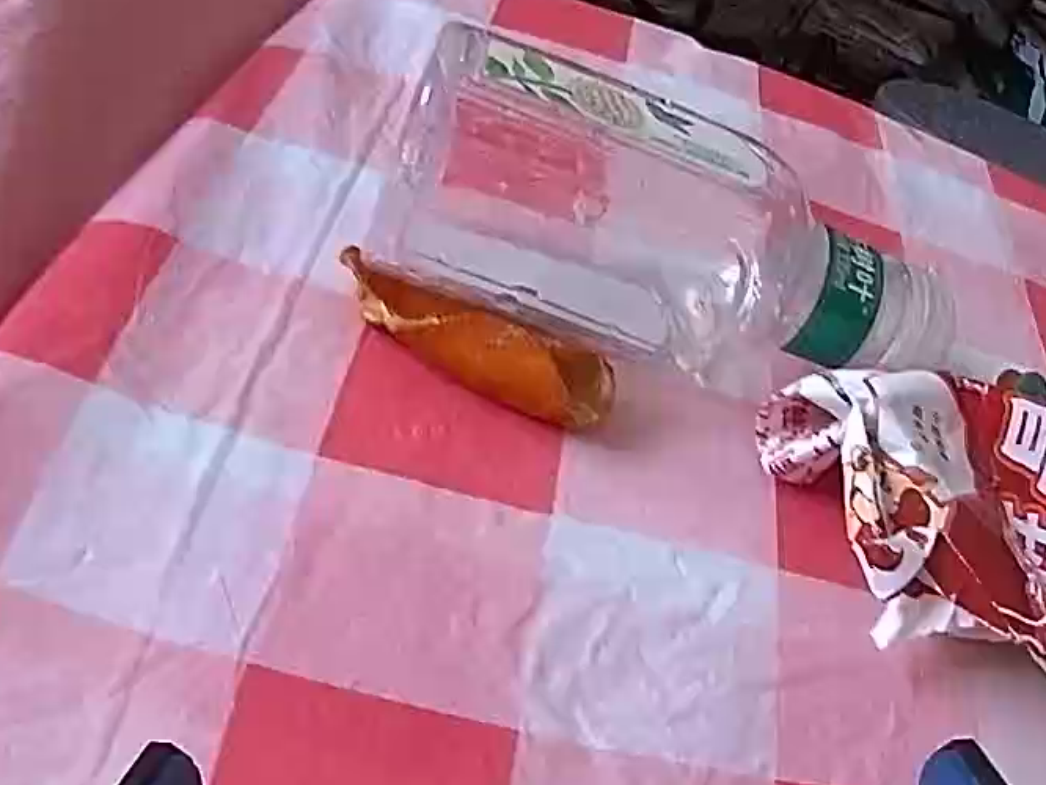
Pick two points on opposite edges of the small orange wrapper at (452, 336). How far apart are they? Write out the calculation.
True size ≈ 6.8 cm
Edge pixels: (360, 296), (609, 405)
Size in pixels = √((609 − 360)² + (405 − 296)²) = 272 px
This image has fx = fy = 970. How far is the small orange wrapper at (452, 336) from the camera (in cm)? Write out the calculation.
Depth = focal length × true size ÷ size in pixels = 970 × 6.8 ÷ 272 = 24.2 cm
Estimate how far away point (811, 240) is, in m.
0.238
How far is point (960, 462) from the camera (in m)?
0.225
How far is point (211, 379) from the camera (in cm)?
22.0
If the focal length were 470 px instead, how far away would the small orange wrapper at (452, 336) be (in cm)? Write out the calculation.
Depth = focal length × true size ÷ size in pixels = 470 × 6.8 ÷ 272 = 11.8 cm
